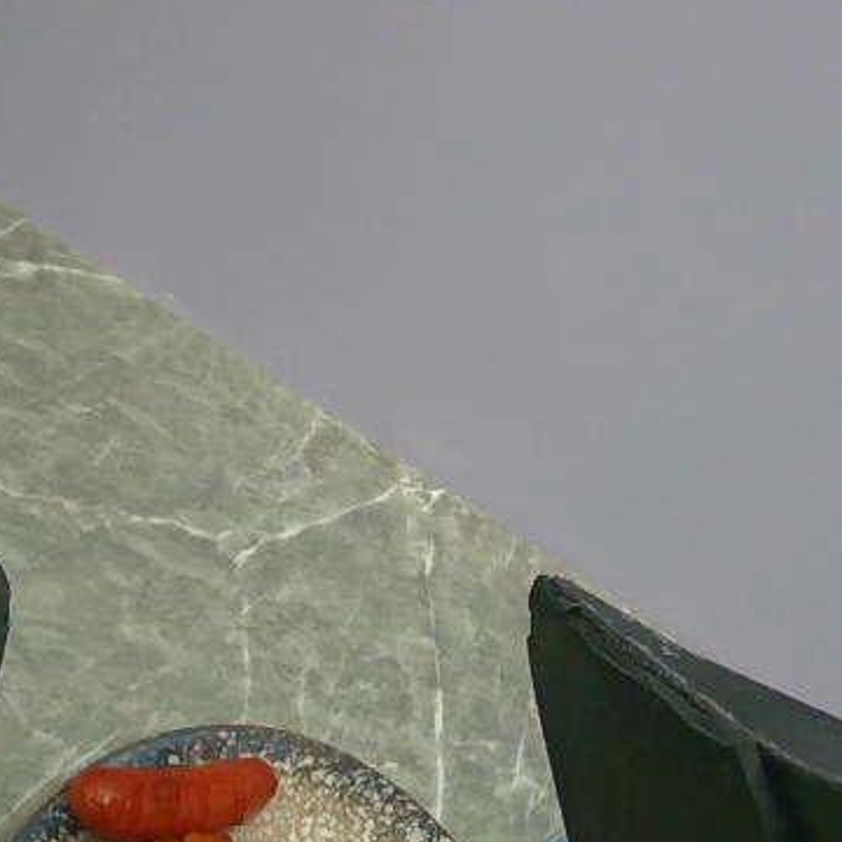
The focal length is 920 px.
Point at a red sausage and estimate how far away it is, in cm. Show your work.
Pixel: (129, 805)
Endpoints: (171, 768), (176, 838)
Size in pixels = √((176 − 171)² + (838 − 768)²) = 70 px
Real size ≈ 2.7 cm
Depth = focal length × real size ÷ size in pixels = 920 × 2.7 ÷ 70 = 35.5 cm
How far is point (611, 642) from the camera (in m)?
0.112
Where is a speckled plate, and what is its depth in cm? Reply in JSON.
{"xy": [337, 826], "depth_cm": 43.0}
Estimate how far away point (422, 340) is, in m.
0.588
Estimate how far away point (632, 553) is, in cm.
66.7
